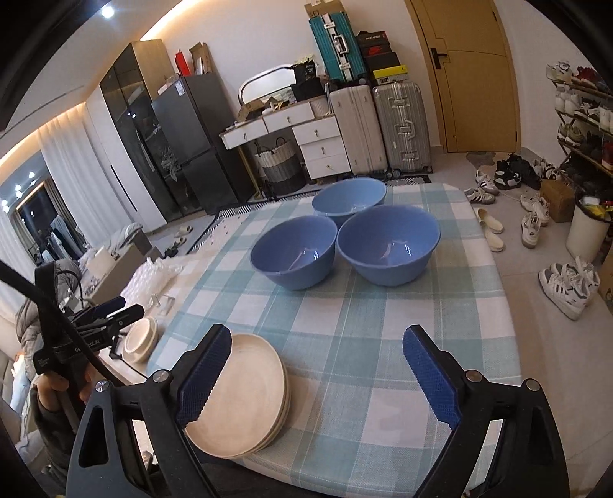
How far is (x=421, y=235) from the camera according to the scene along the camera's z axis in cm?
34.3

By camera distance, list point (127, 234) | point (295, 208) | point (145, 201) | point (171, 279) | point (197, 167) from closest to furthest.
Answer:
point (295, 208), point (171, 279), point (127, 234), point (197, 167), point (145, 201)

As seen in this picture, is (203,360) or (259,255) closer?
(203,360)

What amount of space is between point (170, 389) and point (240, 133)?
6.263ft

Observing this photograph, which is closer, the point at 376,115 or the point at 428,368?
the point at 428,368

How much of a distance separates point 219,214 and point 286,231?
1.918 meters

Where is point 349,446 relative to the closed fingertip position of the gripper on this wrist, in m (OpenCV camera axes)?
(0.034, 0.161, 0.070)

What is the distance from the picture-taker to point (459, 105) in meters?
1.402

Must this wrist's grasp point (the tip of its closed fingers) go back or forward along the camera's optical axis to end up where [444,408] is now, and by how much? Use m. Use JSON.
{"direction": "back", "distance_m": 0.065}

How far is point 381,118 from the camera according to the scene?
1303 millimetres

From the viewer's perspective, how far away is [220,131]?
1710 mm

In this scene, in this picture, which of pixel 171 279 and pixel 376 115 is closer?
pixel 171 279

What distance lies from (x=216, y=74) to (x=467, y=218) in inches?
95.45

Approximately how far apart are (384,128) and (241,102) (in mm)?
1327

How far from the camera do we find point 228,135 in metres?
1.576

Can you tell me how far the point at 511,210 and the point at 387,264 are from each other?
113.3 cm

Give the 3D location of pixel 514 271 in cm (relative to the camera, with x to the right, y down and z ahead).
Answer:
(78.4, 2.5, 69.2)

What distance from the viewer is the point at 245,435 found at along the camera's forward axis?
22.5cm

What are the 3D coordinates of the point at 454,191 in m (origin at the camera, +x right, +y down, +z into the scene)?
(0.340, -0.181, 0.490)

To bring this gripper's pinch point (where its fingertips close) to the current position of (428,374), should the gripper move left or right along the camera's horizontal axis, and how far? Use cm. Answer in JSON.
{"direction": "right", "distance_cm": 4.5}

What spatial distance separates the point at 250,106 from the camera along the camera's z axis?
1479mm

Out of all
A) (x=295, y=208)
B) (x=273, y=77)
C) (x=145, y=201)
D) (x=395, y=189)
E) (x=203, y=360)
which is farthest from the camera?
(x=145, y=201)

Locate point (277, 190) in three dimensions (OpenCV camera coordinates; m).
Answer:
(-0.336, -0.628, 1.898)

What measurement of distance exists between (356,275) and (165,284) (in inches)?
28.76

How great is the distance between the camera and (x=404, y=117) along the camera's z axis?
1246 millimetres

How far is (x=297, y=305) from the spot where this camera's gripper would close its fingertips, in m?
0.256

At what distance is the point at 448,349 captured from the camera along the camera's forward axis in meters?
0.245
